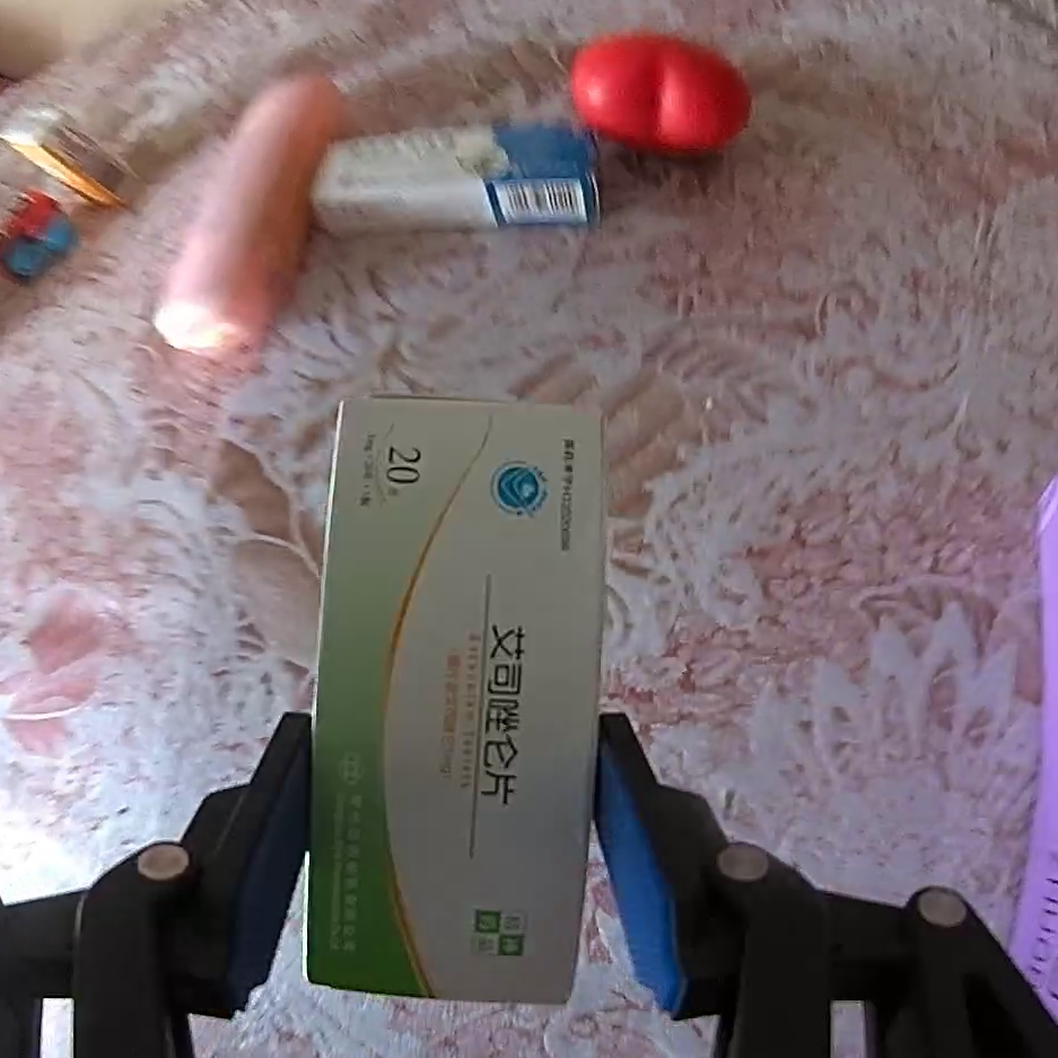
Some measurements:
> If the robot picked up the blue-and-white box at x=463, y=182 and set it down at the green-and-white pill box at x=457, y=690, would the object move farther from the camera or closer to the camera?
Closer
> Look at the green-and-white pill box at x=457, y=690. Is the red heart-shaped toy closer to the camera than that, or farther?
Farther
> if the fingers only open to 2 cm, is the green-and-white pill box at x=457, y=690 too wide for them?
Yes
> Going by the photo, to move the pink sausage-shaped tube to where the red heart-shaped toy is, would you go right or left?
Right
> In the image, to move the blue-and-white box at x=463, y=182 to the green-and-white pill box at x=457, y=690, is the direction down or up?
Down
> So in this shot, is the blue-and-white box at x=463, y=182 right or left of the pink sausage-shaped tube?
Right
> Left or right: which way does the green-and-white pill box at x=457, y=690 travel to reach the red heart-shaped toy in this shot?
Right
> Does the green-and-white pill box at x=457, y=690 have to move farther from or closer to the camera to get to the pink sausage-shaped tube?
Farther
